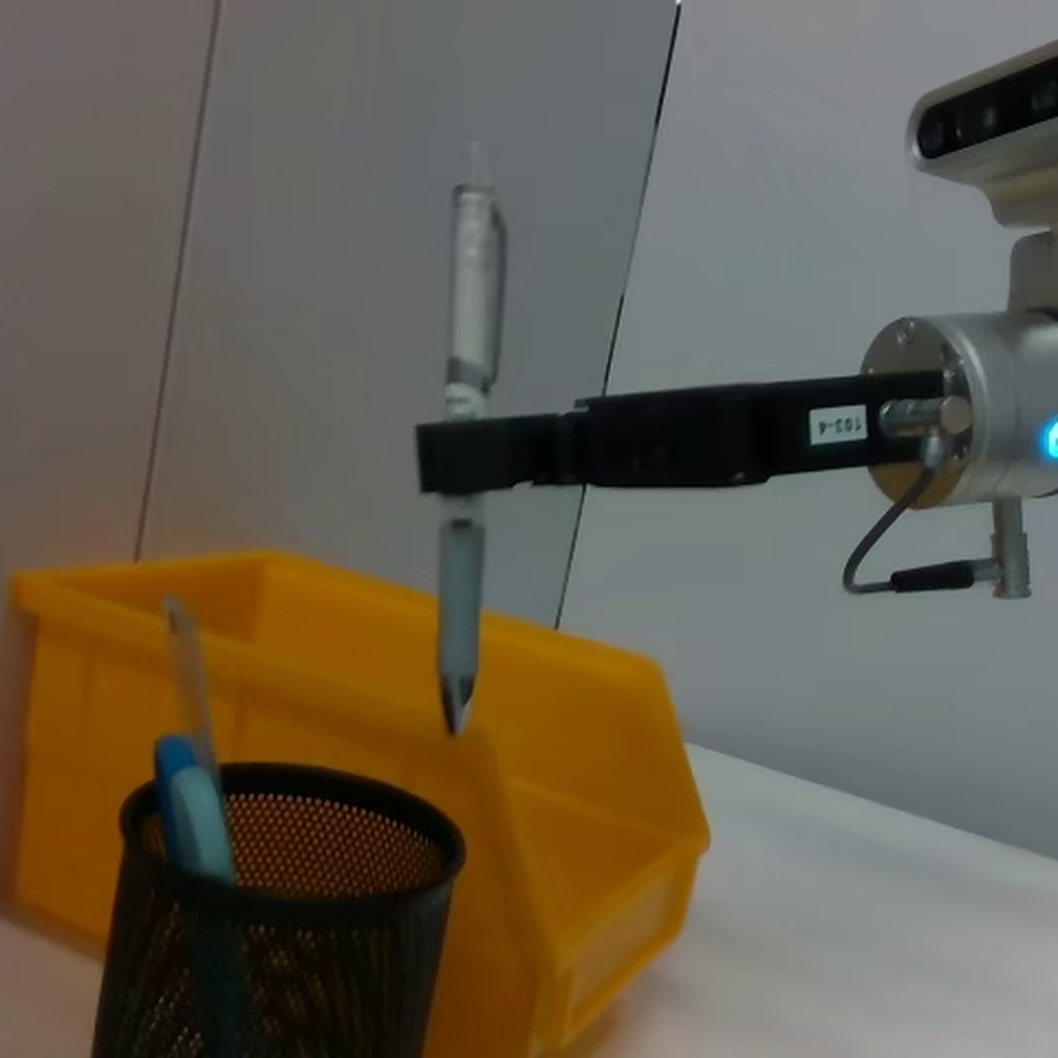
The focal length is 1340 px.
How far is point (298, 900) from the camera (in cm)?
29.3
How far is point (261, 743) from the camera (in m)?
0.42
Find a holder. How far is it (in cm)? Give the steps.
Position in the image: (281, 937)
Opposite edges: (114, 901), (444, 941)
Size in the image = sqrt((444 - 114)**2 + (941 - 901)**2) = 332 px
True size ~ 7.7 cm
Depth = focal length * true size / size in the image = 1340 * 7.7 / 332 = 31.1 cm
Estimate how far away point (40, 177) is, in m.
0.42
